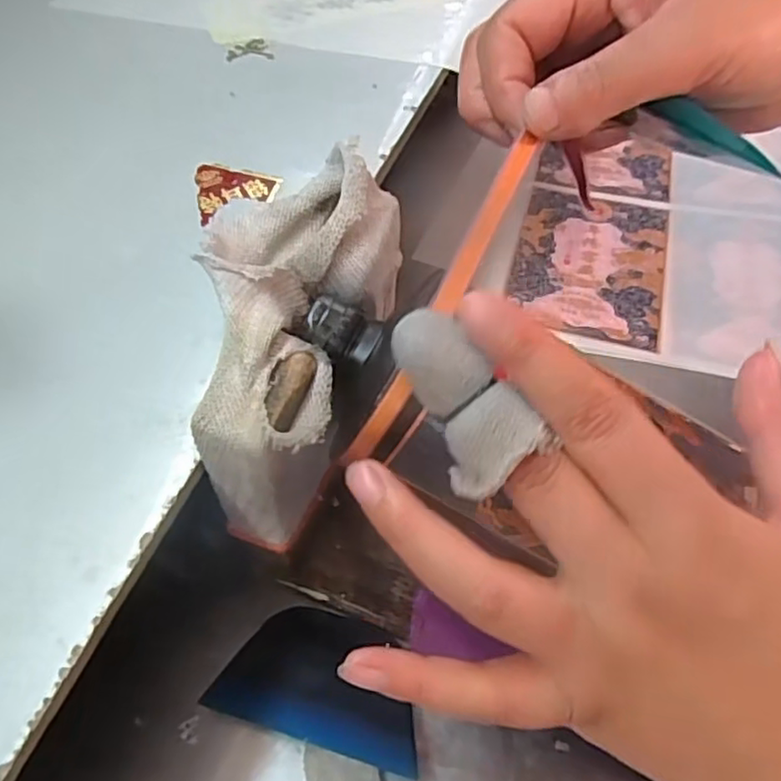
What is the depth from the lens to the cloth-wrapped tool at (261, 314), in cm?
22.9
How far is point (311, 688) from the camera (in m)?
0.278
